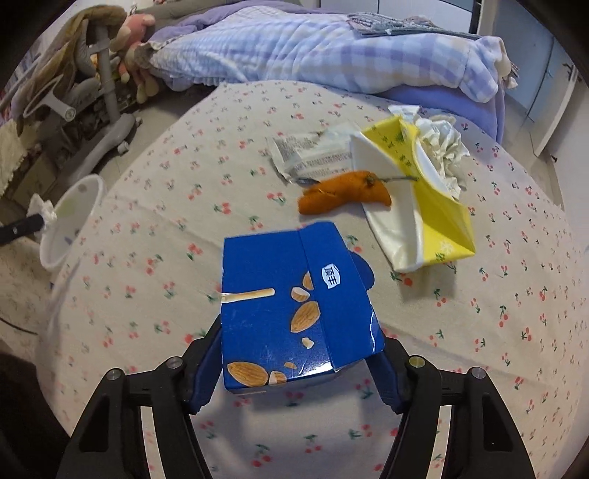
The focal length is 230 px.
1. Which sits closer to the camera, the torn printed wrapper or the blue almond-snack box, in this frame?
the blue almond-snack box
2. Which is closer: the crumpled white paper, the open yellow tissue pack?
the open yellow tissue pack
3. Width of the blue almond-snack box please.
63 millimeters
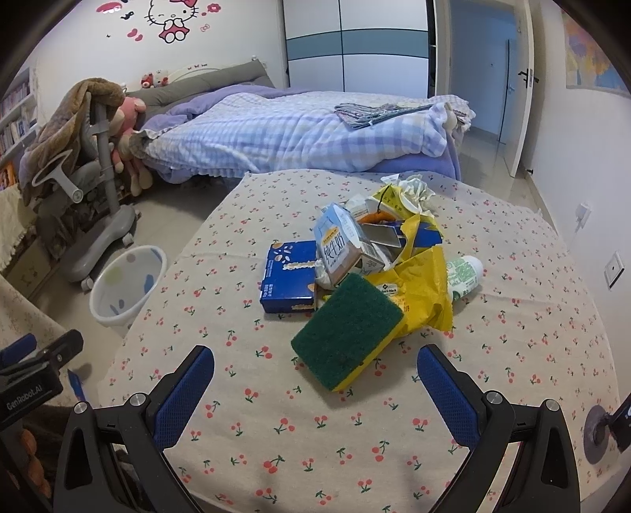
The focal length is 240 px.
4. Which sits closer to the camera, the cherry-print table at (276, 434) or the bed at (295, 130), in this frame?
the cherry-print table
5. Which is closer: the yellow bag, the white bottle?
the yellow bag
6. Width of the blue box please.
58 millimeters
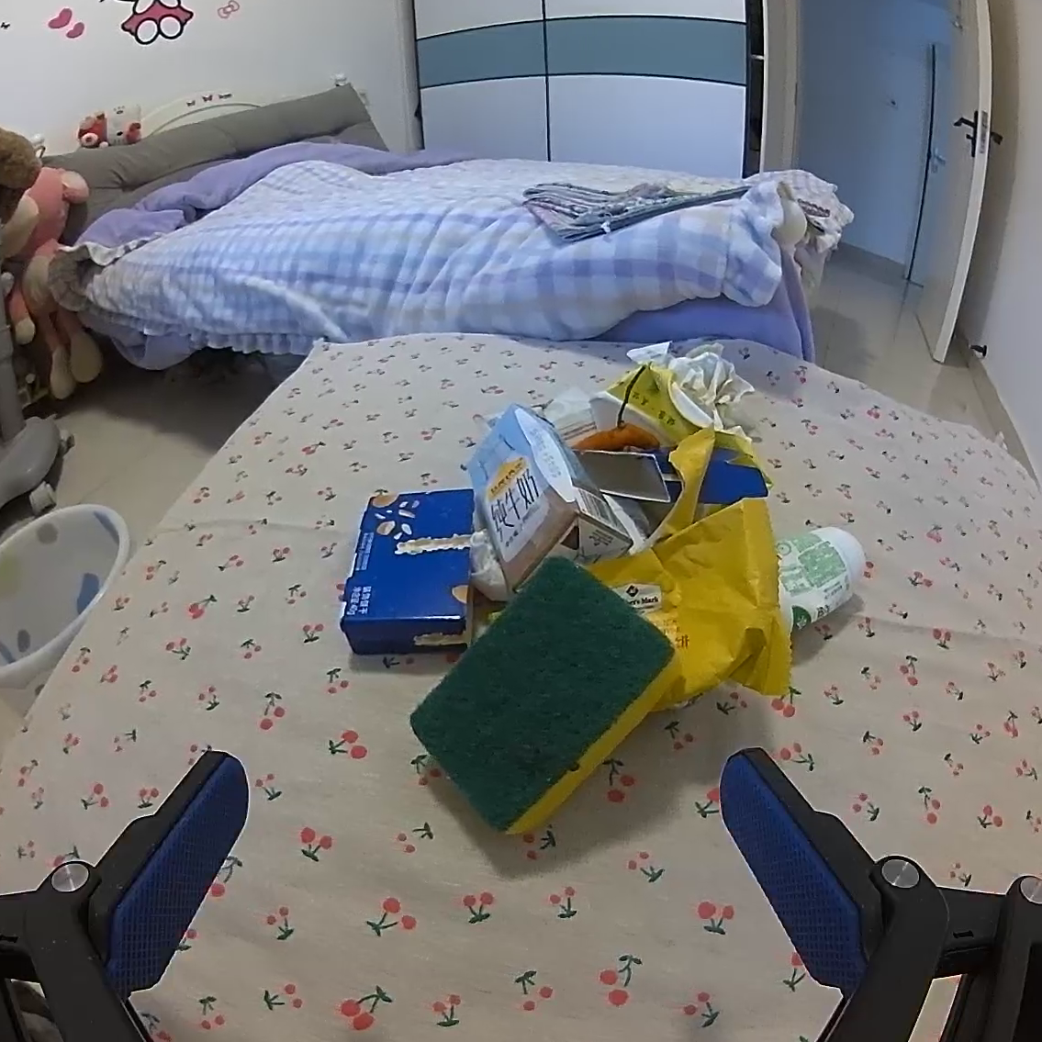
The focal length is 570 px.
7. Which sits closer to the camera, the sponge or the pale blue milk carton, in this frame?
the sponge
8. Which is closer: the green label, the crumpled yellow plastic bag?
the crumpled yellow plastic bag
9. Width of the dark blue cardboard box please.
57 millimeters
